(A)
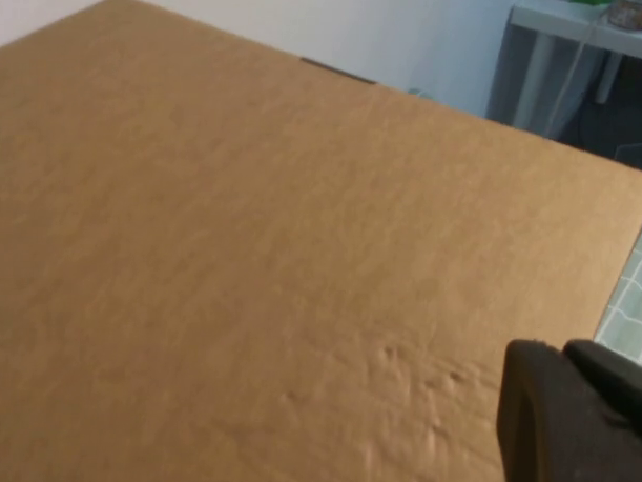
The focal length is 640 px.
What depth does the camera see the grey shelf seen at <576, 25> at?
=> 115 centimeters
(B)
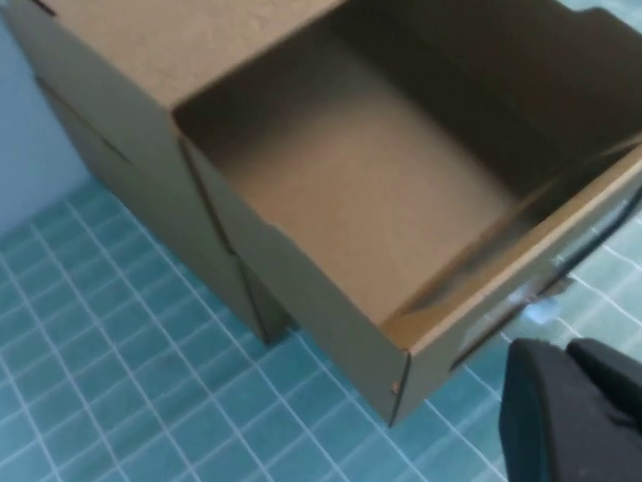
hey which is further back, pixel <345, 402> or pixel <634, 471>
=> pixel <345, 402>
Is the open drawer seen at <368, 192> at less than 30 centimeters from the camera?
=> nope
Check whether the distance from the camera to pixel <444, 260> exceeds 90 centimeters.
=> nope
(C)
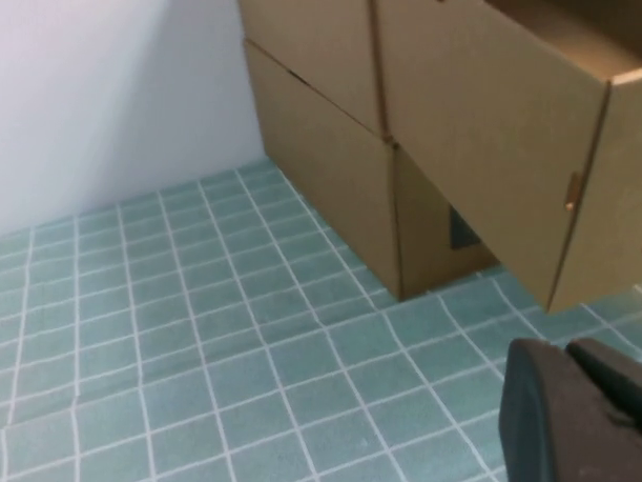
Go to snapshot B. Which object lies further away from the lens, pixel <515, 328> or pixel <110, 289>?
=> pixel <110, 289>
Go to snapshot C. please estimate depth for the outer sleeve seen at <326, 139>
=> 54 centimeters
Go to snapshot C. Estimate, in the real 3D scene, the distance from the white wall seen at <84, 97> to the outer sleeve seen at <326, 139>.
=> 28 centimeters
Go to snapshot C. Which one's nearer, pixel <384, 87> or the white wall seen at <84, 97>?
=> pixel <384, 87>
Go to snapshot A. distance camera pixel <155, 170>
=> 33 centimeters
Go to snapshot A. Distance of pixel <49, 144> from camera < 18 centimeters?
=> nope
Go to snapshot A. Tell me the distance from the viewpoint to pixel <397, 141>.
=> 35 centimeters
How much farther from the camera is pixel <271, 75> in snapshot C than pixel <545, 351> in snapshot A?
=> 52 centimeters
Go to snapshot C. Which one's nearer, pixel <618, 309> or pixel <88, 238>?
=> pixel <618, 309>
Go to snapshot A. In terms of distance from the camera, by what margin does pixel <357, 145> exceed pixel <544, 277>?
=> 7 centimeters
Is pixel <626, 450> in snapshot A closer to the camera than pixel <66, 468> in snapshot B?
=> yep
